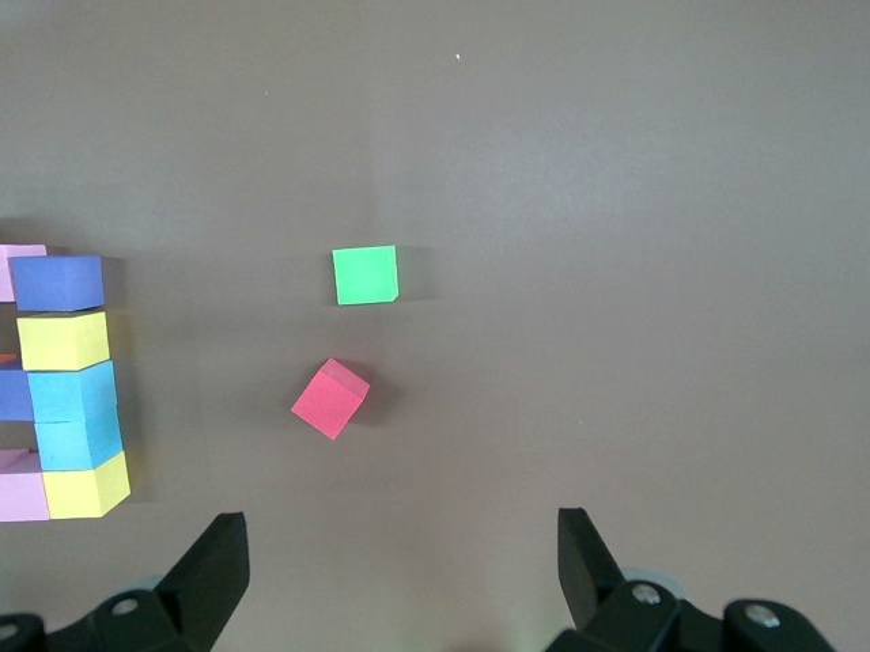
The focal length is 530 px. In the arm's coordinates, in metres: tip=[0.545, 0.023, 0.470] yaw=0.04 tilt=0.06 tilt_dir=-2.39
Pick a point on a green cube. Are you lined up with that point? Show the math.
Green cube: at (367, 275)
Going straight down, the gripper lands at: (443, 316)
Error right in the picture ≈ -0.080 m
Error up in the picture ≈ 0.054 m
Picture right, in the arm's axes = (cos(yaw), sin(yaw)) = (cos(0.04), sin(0.04)) = (0.999, 0.040)
Picture up, in the arm's axes = (-sin(yaw), cos(yaw)) = (-0.040, 0.999)
Move = error right * picture right + error up * picture up = -0.080 * (0.999, 0.040) + 0.054 * (-0.040, 0.999) = (-0.082, 0.051) m
Goal = tip + move = (0.545, 0.023) + (-0.082, 0.051) = (0.463, 0.074) m
Length of the move = sqrt((-0.082)^2 + 0.051^2) = 0.097 m
Lined up (within 0.02 m)? 0.097 >= 0.02, so no
